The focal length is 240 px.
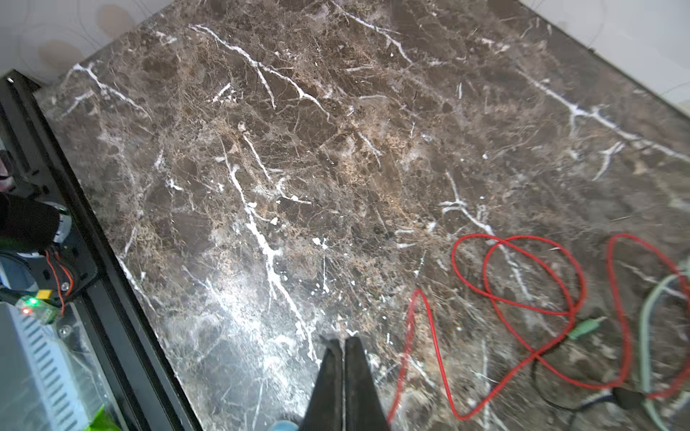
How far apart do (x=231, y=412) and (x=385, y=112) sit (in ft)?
1.32

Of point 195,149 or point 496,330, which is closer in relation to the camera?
point 496,330

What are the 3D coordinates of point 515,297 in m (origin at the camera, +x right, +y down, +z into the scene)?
(0.200, 0.094, 0.283)

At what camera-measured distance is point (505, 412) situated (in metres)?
0.26

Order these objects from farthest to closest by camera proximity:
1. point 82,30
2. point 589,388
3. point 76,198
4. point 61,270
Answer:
point 82,30 → point 76,198 → point 61,270 → point 589,388

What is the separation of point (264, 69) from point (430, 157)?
0.958 ft

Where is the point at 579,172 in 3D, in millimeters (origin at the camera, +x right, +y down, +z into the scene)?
(309, -49, 318)

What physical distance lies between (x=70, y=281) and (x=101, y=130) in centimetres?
21.7

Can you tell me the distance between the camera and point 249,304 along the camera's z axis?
0.977 feet

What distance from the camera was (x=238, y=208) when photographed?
0.33 meters

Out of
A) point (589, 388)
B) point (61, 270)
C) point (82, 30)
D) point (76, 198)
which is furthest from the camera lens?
point (82, 30)

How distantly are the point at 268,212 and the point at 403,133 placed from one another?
21.5cm

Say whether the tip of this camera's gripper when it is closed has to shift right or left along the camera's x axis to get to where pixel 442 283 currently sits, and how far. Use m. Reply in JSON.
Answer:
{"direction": "right", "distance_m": 0.120}

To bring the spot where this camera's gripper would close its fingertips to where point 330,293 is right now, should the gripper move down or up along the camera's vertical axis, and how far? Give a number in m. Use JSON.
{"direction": "down", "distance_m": 0.042}

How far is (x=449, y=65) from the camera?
37.3cm

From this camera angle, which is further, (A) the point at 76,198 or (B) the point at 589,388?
(A) the point at 76,198

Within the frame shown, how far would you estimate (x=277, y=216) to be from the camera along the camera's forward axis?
0.32 metres

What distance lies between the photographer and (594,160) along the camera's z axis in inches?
12.67

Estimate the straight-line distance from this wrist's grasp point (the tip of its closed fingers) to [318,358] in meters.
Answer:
0.21

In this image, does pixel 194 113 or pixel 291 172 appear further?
pixel 194 113

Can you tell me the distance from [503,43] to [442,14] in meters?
0.11

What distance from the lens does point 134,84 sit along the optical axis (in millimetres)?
396

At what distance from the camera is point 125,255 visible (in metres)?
0.32

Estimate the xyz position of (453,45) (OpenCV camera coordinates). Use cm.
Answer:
(17.3, -24.8, 38.3)

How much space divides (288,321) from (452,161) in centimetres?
28.9

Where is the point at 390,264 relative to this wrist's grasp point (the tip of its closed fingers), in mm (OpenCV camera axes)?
(59, 11, 206)

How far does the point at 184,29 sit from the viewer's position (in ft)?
1.39
